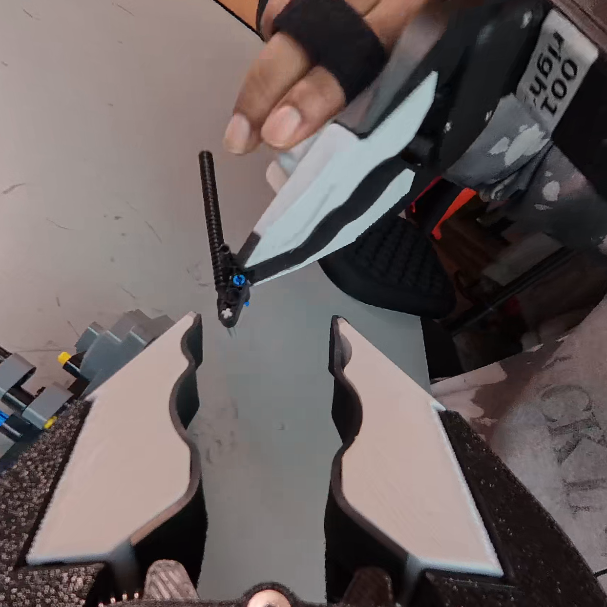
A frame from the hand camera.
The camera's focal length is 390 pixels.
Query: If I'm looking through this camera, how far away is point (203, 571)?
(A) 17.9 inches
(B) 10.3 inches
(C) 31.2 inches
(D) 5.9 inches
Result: (D)
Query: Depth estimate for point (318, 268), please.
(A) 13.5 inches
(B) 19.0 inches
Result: (A)
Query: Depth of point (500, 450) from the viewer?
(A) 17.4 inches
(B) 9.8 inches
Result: (B)
